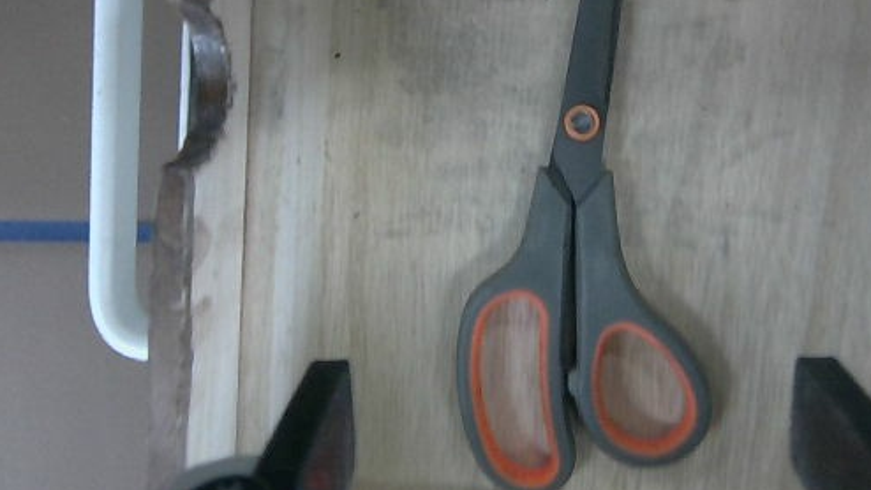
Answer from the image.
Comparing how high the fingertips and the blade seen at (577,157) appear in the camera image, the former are lower.
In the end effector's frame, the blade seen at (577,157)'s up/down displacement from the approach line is 4.6 cm up.
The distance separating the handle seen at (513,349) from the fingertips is 9.1 cm.
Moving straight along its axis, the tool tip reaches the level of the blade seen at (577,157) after 8.5 cm.
